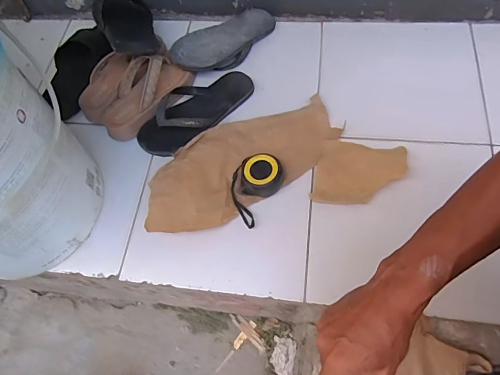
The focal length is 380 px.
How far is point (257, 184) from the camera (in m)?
0.620
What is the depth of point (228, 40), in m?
0.753
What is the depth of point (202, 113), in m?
0.696
